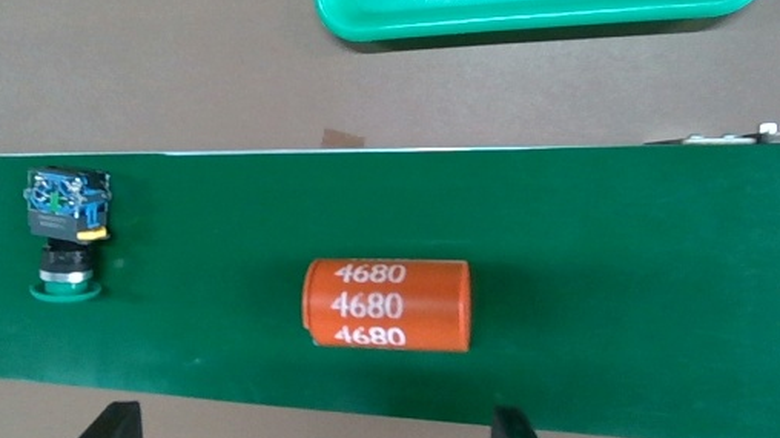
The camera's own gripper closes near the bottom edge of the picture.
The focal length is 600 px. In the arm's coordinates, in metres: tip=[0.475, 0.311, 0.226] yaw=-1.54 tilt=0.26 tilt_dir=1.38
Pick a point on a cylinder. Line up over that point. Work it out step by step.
Cylinder: pixel (366, 303)
Spot straight below the gripper: (393, 327)
Offset right in the picture: about -0.012 m
Offset up in the picture: about 0.010 m
Picture right, in the arm's axes = (cos(yaw), sin(yaw)) = (cos(-1.54), sin(-1.54)) = (0.031, -1.000)
Picture up, in the arm's axes = (-sin(yaw), cos(yaw)) = (1.000, 0.031)
Move = offset right * picture right + offset up * picture up = -0.012 * (0.031, -1.000) + 0.010 * (1.000, 0.031) = (0.010, 0.012) m
New position = tip + move = (0.475, 0.311) + (0.010, 0.012) = (0.485, 0.323) m
Length of the move = sqrt(0.010^2 + 0.012^2) = 0.016 m
Lined up already (within 0.02 m)? 0.016 < 0.02, so yes
